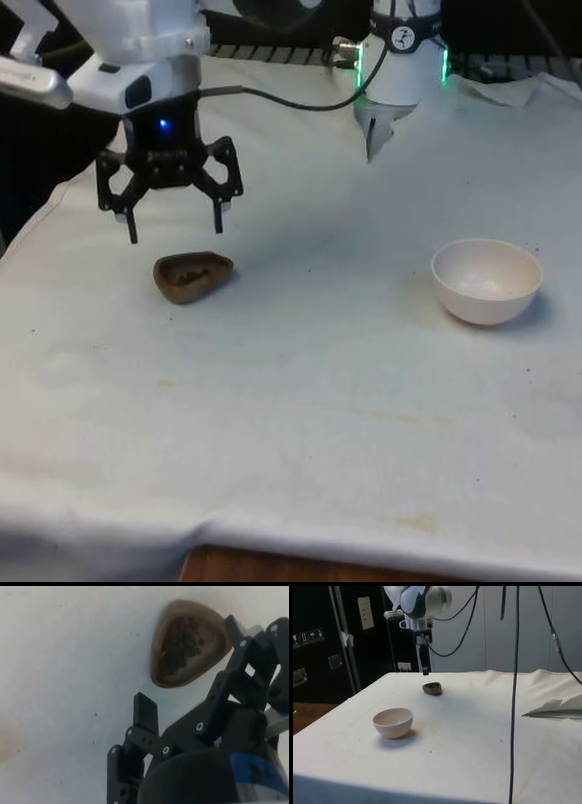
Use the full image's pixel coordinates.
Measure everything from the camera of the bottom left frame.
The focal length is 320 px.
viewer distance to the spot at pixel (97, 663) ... 35 cm
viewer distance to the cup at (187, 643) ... 33 cm
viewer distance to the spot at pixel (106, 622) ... 32 cm
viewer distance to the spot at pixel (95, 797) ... 50 cm
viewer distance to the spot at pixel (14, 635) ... 33 cm
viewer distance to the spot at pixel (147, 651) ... 34 cm
